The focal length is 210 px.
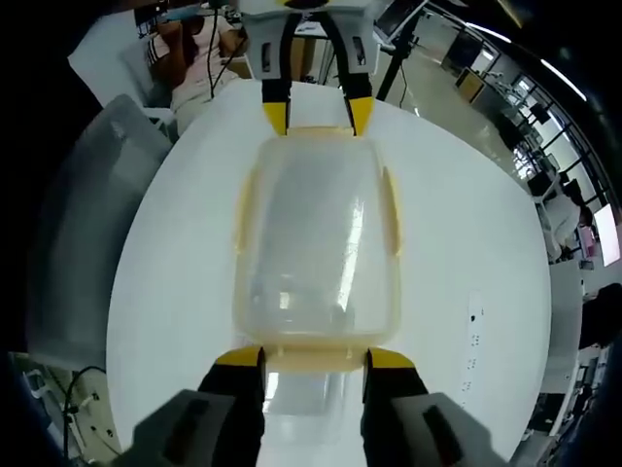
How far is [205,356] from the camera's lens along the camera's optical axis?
197mm

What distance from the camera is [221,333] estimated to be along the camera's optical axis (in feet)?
0.689

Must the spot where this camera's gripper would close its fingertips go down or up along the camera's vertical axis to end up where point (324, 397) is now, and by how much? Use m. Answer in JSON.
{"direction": "down", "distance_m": 0.125}

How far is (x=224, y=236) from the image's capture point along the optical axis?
0.246m

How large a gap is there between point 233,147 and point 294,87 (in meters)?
0.255

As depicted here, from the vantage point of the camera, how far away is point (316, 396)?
0.201 m

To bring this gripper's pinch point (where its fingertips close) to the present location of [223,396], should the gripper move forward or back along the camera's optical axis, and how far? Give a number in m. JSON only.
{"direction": "back", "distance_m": 0.071}

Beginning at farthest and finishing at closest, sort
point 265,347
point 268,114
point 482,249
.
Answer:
point 482,249, point 268,114, point 265,347

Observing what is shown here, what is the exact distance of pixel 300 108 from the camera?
1.145ft

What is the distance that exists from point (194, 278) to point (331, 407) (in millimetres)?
236

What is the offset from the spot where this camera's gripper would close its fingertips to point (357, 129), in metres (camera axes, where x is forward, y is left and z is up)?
(0.029, -0.028, 0.161)

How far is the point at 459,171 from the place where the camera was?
1.204ft

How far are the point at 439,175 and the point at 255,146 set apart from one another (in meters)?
0.362

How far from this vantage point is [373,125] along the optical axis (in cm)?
36.0

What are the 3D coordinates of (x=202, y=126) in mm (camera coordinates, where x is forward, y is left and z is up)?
(306, 217, 240)

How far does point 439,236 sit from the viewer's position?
0.295 meters

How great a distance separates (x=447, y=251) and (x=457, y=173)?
0.221 m

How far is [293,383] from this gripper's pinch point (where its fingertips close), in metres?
0.132

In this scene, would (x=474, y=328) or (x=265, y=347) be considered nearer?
(x=265, y=347)

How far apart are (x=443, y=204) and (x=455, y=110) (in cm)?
334.7

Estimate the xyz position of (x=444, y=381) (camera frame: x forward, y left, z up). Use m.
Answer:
(0.220, -0.207, -0.208)

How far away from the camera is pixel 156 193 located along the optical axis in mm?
252

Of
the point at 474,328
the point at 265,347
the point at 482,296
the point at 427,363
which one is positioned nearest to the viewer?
the point at 265,347

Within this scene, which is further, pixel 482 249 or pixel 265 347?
pixel 482 249

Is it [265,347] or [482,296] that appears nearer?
[265,347]

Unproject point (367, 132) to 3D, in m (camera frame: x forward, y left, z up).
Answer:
(0.347, -0.109, 0.230)

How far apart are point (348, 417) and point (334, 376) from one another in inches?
2.73
